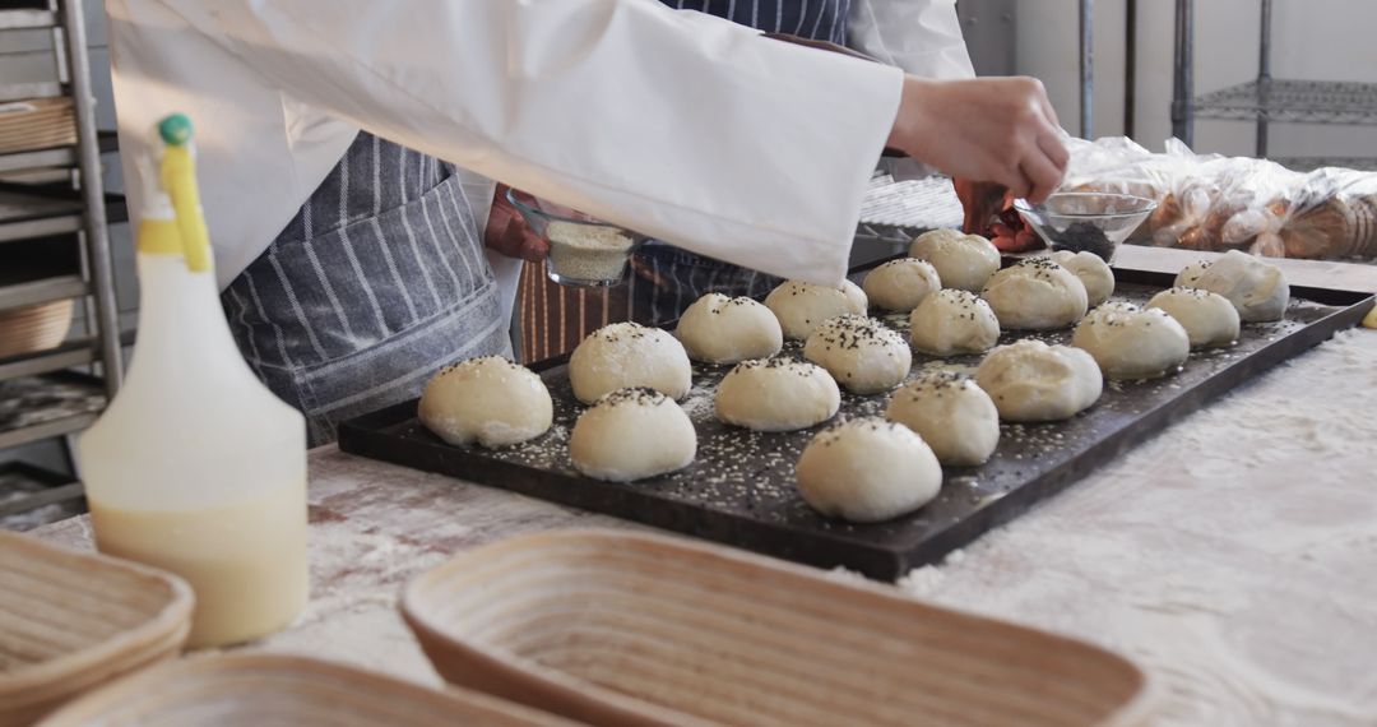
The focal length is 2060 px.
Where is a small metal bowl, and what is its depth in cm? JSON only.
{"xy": [1086, 221], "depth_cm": 177.2}
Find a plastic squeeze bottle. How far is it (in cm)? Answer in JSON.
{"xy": [196, 436], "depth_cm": 101.2}
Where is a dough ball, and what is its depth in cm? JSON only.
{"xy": [867, 471], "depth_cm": 116.4}
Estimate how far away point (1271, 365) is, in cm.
147.7
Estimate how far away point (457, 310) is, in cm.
161.6
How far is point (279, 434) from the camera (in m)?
1.032
